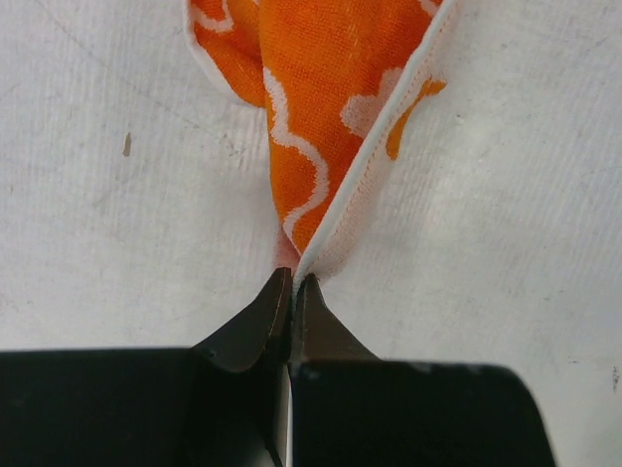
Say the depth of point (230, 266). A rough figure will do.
The depth at point (230, 266) is 22 centimetres.
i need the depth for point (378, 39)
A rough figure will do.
From where the picture was taken, point (378, 39) is about 17 centimetres away.
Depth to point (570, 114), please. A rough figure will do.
Seen from the camera, point (570, 114) lies at a depth of 20 centimetres.
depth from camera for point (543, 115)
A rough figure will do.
The distance from the camera to point (543, 115) is 20 centimetres.
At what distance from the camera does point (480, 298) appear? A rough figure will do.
Measured from the camera, point (480, 298) is 22 centimetres away.
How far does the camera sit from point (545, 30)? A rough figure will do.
The distance between the camera and point (545, 30) comes out to 18 centimetres.
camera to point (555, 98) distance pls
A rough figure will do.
From the look of it, point (555, 98) is 19 centimetres from the camera.
